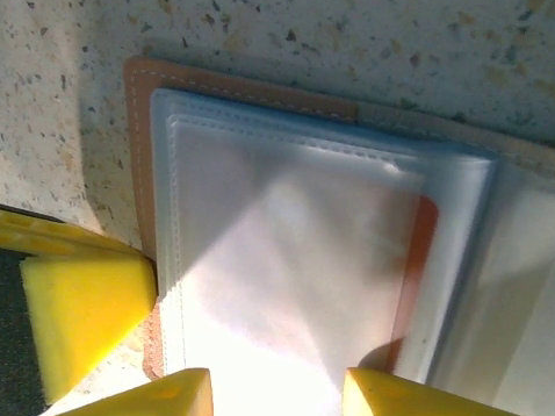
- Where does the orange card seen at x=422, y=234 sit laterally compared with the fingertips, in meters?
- 0.025 m right
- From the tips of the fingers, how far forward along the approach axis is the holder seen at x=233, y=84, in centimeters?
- 3.2 cm
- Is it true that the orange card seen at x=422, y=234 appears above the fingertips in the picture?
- yes
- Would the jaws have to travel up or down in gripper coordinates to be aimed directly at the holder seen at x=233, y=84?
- up
